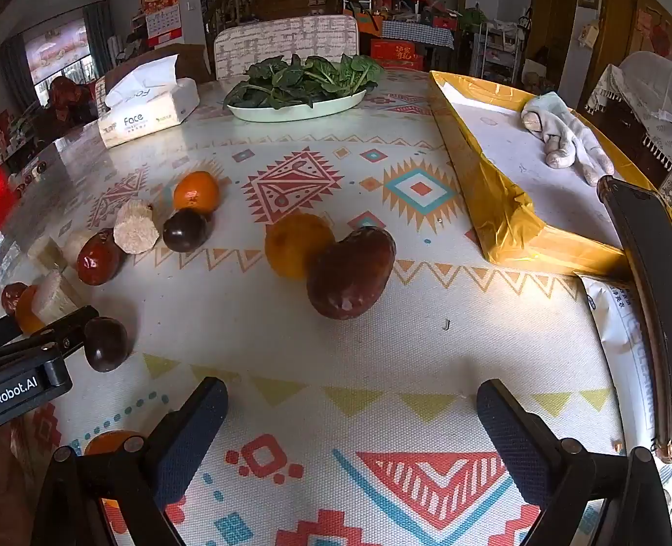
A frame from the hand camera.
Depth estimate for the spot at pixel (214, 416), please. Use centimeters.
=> It's 9.1 cm away.
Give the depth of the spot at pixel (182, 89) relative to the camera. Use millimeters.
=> The depth is 314 mm.
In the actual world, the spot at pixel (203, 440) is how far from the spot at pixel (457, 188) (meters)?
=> Close to 0.212 m.
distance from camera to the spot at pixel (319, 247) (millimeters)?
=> It's 130 mm away.
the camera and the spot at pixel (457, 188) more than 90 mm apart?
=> yes
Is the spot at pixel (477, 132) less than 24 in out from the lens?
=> yes
